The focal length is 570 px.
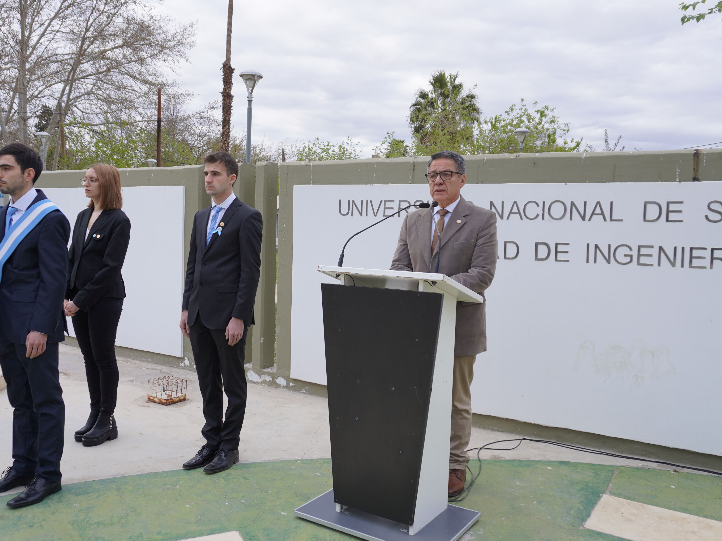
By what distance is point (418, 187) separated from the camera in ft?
15.1

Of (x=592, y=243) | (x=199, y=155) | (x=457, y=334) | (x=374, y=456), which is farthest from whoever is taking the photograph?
(x=199, y=155)

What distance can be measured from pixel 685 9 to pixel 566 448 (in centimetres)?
860

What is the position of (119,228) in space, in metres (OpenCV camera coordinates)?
(-1.62, -0.28, 3.79)

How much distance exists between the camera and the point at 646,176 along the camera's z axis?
3.86 metres

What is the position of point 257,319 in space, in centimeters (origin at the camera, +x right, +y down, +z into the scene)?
(-101, 48, 559)

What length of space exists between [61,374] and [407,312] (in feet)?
15.1

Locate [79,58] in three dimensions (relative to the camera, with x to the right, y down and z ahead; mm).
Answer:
(-11334, -8545, 22716)

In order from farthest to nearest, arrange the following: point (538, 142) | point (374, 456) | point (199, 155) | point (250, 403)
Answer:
point (199, 155) → point (538, 142) → point (250, 403) → point (374, 456)

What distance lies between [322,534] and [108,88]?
80.6 ft

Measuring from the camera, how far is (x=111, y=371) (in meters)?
3.93

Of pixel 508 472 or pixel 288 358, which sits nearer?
pixel 508 472

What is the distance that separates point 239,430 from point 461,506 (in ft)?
4.68

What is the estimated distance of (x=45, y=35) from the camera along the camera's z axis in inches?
881

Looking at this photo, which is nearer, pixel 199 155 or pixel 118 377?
pixel 118 377

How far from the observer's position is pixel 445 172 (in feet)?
10.1

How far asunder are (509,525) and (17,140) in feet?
80.6

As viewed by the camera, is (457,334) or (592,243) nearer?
(457,334)

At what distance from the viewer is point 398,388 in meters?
2.58

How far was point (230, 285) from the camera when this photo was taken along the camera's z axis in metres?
3.47

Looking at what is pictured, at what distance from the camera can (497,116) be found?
2309 cm

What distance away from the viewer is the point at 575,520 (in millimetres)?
3002

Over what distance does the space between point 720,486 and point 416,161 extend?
117 inches
